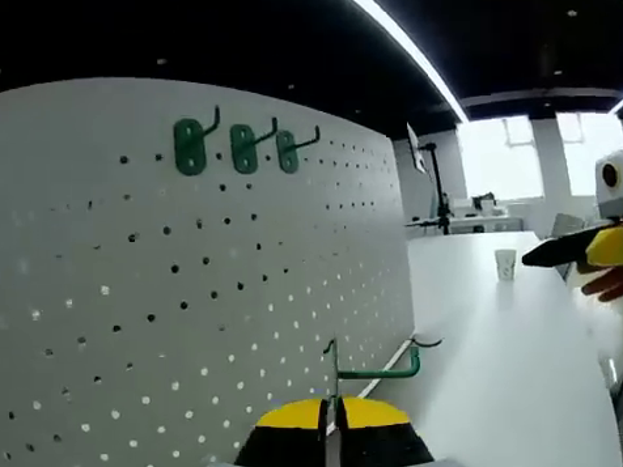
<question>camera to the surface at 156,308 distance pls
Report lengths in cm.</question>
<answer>It's about 15.5 cm away.</answer>
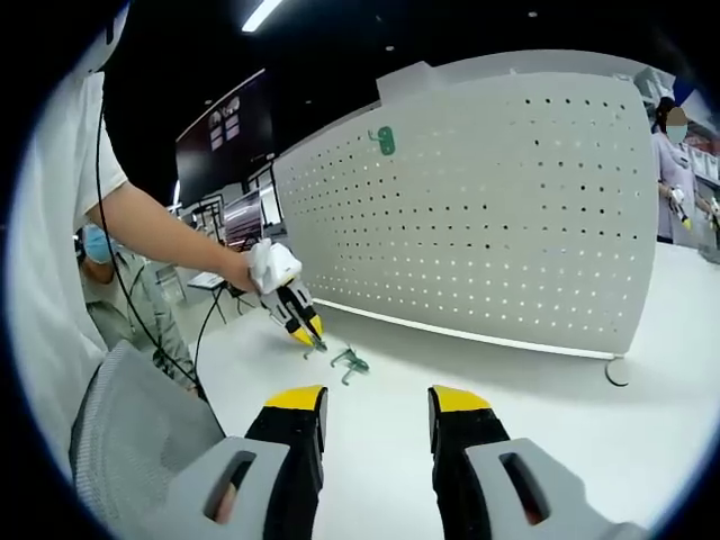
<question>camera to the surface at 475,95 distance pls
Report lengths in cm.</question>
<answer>It's about 20.6 cm away.</answer>
